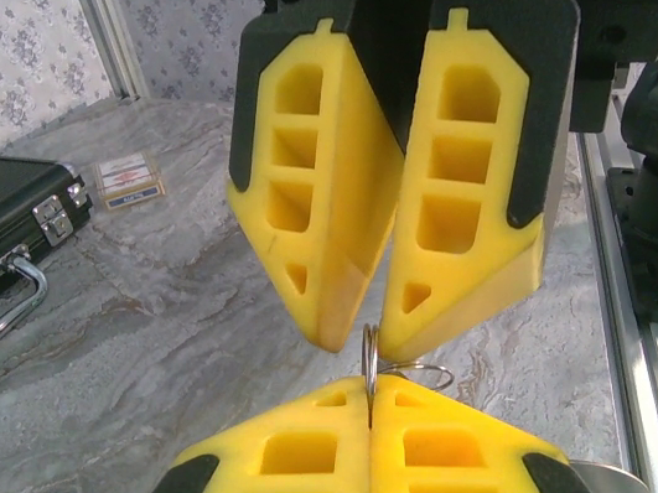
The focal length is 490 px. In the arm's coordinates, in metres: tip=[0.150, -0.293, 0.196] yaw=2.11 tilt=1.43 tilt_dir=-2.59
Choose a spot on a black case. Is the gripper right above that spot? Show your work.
Black case: pixel (0, 190)
Going straight down, the gripper lands: below the image
Offset right in the image ≈ -0.320 m
Offset up in the image ≈ 0.296 m
Image right, in the arm's axes = (cos(yaw), sin(yaw)) = (cos(2.11), sin(2.11)) = (-0.513, 0.858)
Image up, in the arm's axes = (-sin(yaw), cos(yaw)) = (-0.858, -0.513)
Move = offset right × image right + offset up × image up = -0.320 × (-0.513, 0.858) + 0.296 × (-0.858, -0.513) = (-0.090, -0.426) m
Goal = tip + move = (0.150, -0.293) + (-0.090, -0.426) = (0.060, -0.719) m
Length of the move = √((-0.090)² + (-0.426)²) = 0.435 m
Lined up (within 0.02 m)? 0.435 ≥ 0.02, so no
